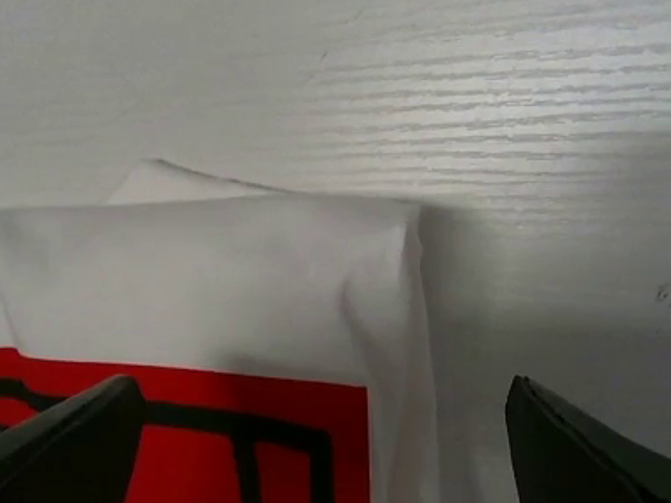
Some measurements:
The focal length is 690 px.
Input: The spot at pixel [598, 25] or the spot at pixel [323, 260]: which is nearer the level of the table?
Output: the spot at pixel [598, 25]
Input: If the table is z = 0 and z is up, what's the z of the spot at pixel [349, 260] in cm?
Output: ~4.0cm
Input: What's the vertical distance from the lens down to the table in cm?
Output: ~18.6cm
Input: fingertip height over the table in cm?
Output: ~5.6cm
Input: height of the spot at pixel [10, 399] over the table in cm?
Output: ~3.1cm
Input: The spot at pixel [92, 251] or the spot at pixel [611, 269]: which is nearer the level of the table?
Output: the spot at pixel [611, 269]
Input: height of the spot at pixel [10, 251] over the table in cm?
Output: ~2.7cm
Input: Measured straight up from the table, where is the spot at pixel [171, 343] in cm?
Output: ~4.1cm
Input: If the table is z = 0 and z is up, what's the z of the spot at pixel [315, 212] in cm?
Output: ~3.4cm
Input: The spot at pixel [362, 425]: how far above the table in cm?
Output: ~4.5cm
